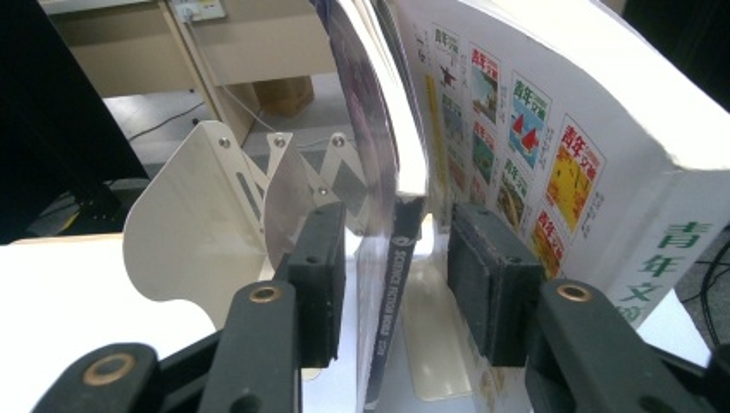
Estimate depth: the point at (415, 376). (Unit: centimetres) It's about 30.3 centimetres away.
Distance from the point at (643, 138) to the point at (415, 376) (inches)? approx 10.6 inches
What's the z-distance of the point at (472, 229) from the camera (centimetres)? Around 8.6 centimetres.
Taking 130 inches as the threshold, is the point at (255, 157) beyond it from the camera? no
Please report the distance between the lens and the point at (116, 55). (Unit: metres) I'd estimate 1.507 metres.
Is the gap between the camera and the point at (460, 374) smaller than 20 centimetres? no
